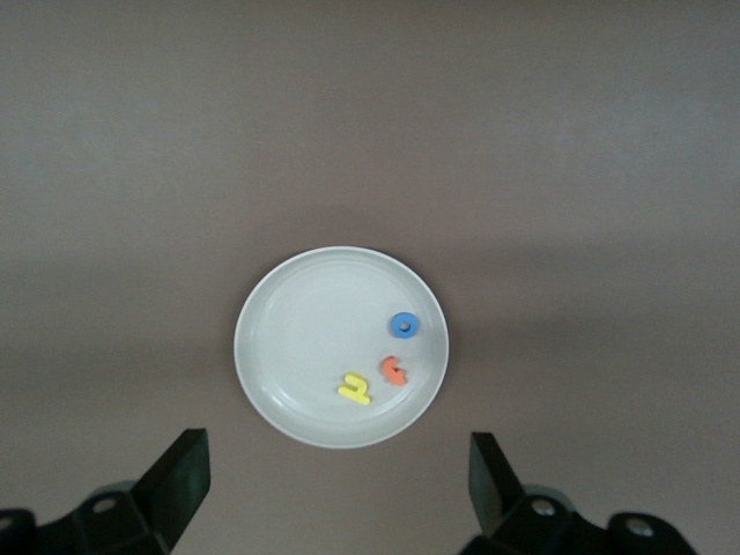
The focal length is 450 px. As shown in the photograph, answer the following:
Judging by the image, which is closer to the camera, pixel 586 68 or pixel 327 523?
pixel 586 68

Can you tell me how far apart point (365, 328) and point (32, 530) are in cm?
33.9

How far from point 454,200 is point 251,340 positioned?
0.758 ft

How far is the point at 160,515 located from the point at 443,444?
38.8 centimetres

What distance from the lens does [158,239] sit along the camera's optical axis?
41.1cm

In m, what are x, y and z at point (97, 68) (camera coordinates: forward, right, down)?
(0.379, -0.236, -0.180)

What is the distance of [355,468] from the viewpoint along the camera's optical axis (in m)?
0.466

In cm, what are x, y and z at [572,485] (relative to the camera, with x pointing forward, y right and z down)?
(47.9, 21.6, 22.2)

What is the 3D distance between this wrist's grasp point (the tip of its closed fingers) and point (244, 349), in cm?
27.5

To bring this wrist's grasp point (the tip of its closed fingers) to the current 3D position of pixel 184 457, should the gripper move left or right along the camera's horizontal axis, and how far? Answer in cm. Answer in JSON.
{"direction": "left", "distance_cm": 4.4}

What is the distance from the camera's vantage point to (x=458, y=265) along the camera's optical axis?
0.427 metres

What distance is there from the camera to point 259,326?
0.423m

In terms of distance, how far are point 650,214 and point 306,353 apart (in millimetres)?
356

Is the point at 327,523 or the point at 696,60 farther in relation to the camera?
the point at 327,523

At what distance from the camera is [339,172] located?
40.5 cm

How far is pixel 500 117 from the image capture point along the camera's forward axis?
40.1 centimetres

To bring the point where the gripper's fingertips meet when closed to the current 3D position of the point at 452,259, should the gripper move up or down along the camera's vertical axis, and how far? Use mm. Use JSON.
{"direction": "up", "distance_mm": 79}

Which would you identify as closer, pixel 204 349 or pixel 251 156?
pixel 251 156

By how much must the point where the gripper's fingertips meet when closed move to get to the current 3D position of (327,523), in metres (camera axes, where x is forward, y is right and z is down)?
(0.314, -0.038, 0.202)

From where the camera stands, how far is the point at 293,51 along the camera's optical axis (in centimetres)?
38.3

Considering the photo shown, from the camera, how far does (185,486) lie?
0.130m

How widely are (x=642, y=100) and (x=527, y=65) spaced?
0.111 m

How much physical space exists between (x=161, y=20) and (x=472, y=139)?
28.5cm

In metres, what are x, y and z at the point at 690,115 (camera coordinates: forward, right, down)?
(0.407, 0.292, -0.151)

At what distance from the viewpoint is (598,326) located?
445mm
